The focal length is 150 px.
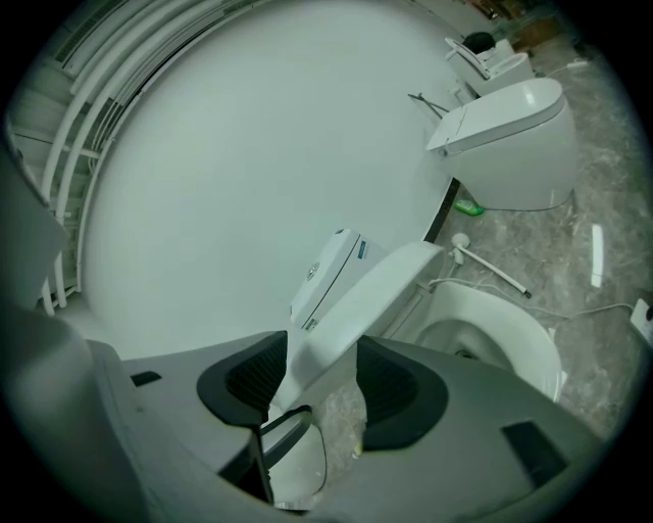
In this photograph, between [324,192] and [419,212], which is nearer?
[324,192]

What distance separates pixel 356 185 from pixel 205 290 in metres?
1.018

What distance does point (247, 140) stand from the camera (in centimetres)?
64.1

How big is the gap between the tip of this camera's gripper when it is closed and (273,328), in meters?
0.858

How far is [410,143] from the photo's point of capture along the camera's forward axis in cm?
76.8

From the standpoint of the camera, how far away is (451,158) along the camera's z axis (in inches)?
20.44

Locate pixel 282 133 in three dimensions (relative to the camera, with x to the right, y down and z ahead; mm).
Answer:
(-210, -666, 662)

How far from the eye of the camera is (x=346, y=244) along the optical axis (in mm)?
419

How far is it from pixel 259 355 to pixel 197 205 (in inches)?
36.57

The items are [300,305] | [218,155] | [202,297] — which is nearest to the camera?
[300,305]

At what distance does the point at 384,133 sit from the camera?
0.735 m

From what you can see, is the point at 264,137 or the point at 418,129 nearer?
the point at 264,137

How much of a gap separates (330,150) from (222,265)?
829mm

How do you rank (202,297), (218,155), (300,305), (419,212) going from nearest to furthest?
(300,305) < (218,155) < (202,297) < (419,212)

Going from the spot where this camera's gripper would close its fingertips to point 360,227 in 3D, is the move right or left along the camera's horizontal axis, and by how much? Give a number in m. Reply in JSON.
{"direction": "right", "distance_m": 0.215}

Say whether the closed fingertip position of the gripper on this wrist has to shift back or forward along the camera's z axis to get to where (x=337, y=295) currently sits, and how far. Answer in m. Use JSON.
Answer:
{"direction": "forward", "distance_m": 0.310}

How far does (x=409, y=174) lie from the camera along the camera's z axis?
0.804 meters

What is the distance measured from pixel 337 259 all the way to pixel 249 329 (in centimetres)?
74.6

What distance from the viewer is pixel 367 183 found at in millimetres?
777

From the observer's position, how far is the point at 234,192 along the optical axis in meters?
0.682

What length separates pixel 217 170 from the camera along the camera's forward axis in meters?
0.645

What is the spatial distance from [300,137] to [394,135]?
0.574 m

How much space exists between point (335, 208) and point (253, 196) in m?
0.419

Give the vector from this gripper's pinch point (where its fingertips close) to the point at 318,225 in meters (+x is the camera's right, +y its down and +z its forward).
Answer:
(-0.011, -0.233, 0.671)

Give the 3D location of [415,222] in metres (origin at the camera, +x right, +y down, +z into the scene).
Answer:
(0.585, -0.239, 0.867)

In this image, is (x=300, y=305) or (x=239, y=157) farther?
(x=239, y=157)

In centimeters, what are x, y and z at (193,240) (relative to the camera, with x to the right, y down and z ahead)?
(-69.5, -10.7, 68.7)
